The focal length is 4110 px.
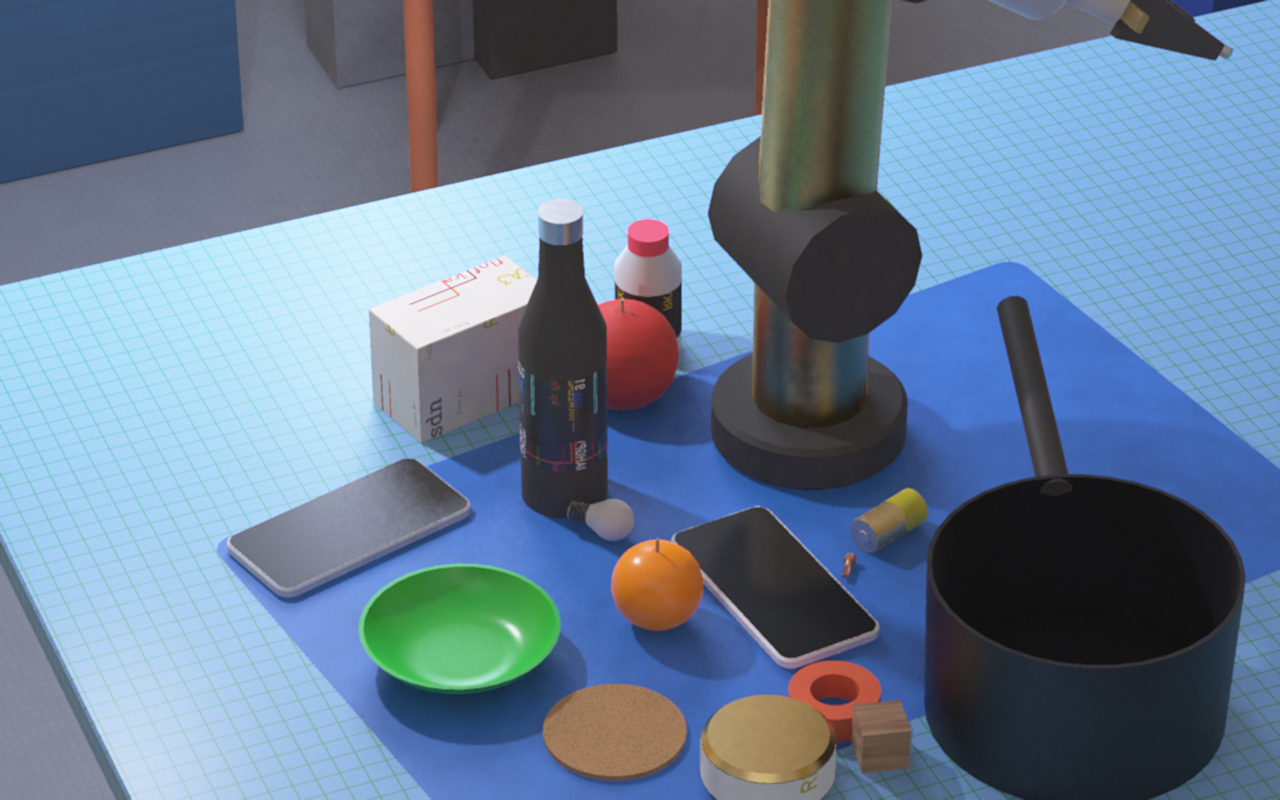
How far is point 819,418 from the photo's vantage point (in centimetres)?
284.3

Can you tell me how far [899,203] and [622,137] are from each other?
1414 millimetres

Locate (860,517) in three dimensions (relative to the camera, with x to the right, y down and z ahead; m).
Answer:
(0.149, 0.079, 2.781)

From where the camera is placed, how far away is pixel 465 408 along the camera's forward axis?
2902 mm

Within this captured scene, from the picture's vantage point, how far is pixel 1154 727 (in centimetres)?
254.4

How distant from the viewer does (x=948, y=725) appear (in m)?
2.600

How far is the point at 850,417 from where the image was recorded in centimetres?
285.5

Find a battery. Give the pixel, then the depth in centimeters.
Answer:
(889, 520), 278.0 centimeters

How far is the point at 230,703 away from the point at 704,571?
334 millimetres

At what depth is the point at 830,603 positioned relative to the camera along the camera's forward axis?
8.958 ft

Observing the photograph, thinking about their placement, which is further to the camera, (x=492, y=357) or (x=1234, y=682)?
(x=492, y=357)

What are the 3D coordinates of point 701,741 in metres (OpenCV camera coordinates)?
(0.039, 0.214, 2.579)

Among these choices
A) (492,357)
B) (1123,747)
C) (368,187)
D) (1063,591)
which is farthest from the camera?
(368,187)

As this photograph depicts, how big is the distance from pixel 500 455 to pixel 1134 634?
471mm

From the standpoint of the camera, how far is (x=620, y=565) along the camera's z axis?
8.867ft

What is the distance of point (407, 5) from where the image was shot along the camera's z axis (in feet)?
13.150

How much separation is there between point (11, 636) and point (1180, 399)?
1332 mm

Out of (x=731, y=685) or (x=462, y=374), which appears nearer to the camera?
(x=731, y=685)
